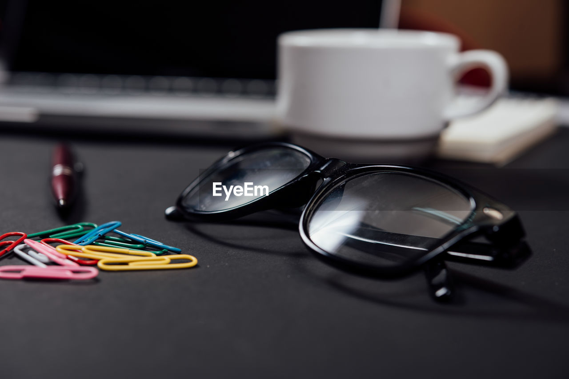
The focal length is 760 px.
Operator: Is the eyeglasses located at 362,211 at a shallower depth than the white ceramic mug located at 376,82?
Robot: Yes
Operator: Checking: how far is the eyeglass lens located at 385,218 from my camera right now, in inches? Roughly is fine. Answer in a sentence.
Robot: Looking through the camera, the eyeglass lens located at 385,218 is about 10 in away.
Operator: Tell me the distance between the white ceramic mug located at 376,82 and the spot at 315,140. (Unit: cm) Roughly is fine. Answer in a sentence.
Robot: Between the white ceramic mug located at 376,82 and the spot at 315,140, the distance is 4 cm.
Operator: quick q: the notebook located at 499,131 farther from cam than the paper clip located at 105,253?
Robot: Yes
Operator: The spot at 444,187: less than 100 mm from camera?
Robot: No
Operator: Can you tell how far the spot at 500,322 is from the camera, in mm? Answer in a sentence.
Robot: The distance from the camera to the spot at 500,322 is 200 mm.
